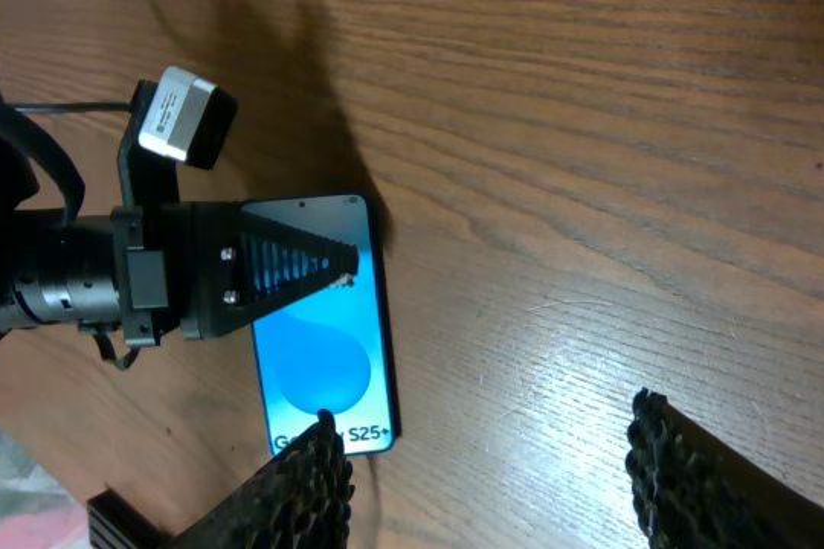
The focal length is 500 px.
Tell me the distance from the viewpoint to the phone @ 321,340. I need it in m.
It's about 0.289 m away.
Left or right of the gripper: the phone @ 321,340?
Left, as far as I can tell.
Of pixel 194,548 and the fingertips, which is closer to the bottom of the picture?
Pixel 194,548 is closer to the bottom edge than the fingertips.
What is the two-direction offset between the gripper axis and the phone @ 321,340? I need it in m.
You'd move 0.089 m left and 0.085 m down.
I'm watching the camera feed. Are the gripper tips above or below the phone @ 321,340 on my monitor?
The gripper tips appear below the phone @ 321,340 in the picture.
